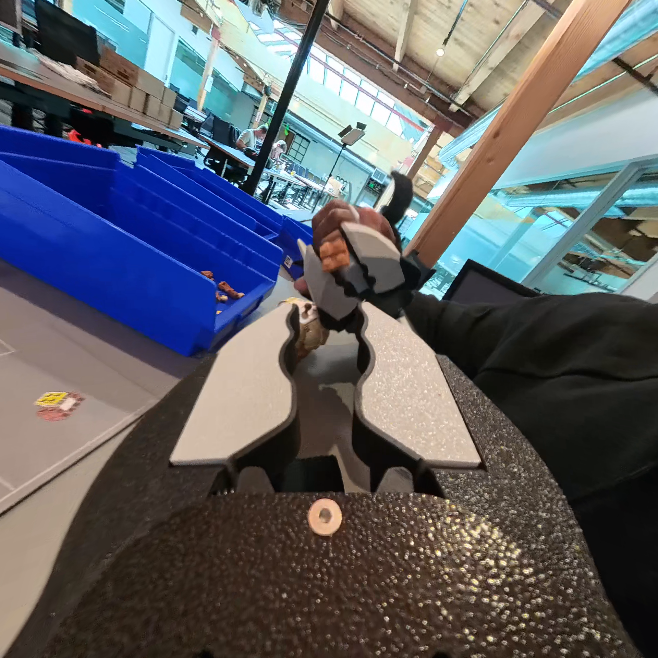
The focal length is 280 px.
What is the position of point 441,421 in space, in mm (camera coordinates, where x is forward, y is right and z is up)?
(71, 29, -24)

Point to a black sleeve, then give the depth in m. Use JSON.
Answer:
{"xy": [534, 356], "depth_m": 0.327}

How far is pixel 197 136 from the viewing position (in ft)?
12.056

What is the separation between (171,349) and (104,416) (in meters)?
0.098

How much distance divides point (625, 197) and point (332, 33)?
4.854 metres

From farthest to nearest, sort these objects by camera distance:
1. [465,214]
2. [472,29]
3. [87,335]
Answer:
[472,29] > [465,214] > [87,335]

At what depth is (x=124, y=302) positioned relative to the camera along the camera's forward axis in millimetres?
273

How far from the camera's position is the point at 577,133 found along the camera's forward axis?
3.148 meters

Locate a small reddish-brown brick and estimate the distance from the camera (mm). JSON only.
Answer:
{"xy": [334, 254], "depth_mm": 163}

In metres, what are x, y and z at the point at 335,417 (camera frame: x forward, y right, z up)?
(0.341, 0.008, -0.110)

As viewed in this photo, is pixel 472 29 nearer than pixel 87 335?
No

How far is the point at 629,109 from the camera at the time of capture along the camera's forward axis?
256.6cm

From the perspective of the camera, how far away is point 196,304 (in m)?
0.257

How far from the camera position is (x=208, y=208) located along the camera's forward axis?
0.420 m

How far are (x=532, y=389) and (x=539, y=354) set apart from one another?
46 mm

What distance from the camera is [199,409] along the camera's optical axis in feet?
0.241

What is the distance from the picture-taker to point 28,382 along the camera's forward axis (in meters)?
0.199

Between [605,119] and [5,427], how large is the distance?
4564 mm

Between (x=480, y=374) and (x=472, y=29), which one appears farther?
(x=472, y=29)
